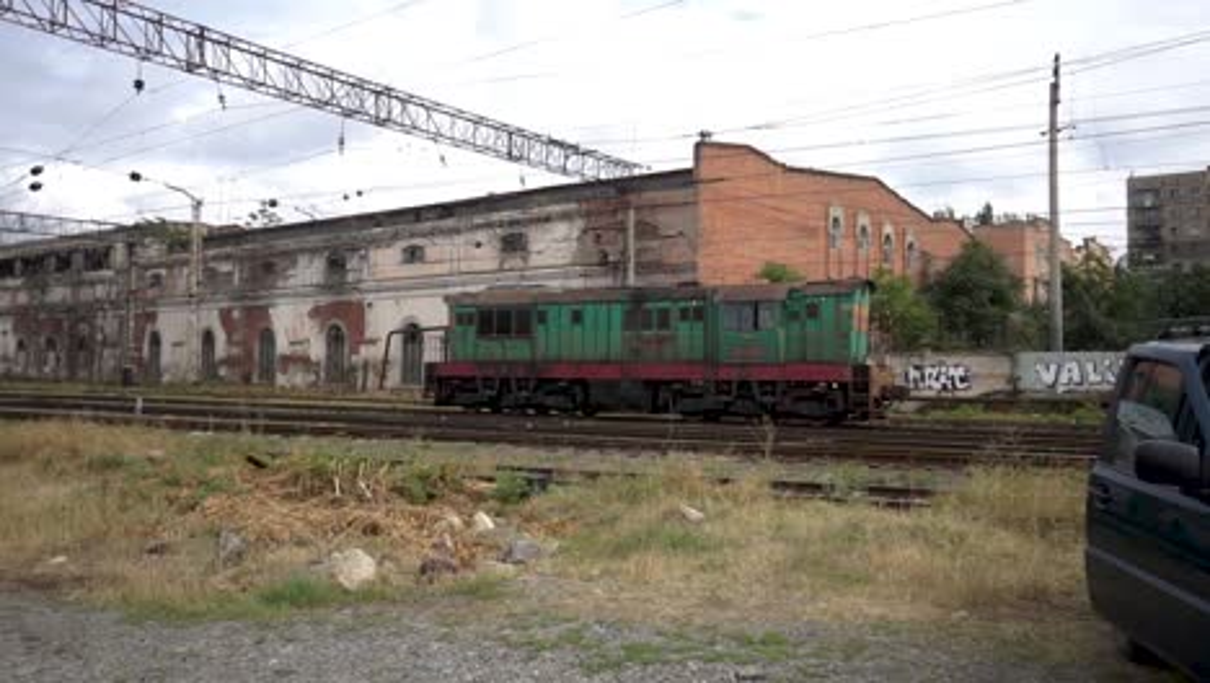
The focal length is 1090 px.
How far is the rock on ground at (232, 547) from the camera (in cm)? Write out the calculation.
Edges: (229, 529), (229, 566)
True span ~ 29.4 cm
Span in the image = 566 - 529 = 37 px
Depth = focal length * true span / span in the image = 1090 * 29.4 / 37 = 866.1 cm
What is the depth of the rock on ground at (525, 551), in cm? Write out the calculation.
Edges: (502, 551), (544, 551)
True span ~ 32.6 cm
Span in the image = 544 - 502 = 42 px
Depth = focal length * true span / span in the image = 1090 * 32.6 / 42 = 846.0 cm
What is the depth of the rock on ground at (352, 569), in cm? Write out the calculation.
Edges: (328, 567), (377, 567)
True span ~ 34.4 cm
Span in the image = 377 - 328 = 49 px
Depth = focal length * true span / span in the image = 1090 * 34.4 / 49 = 765.2 cm
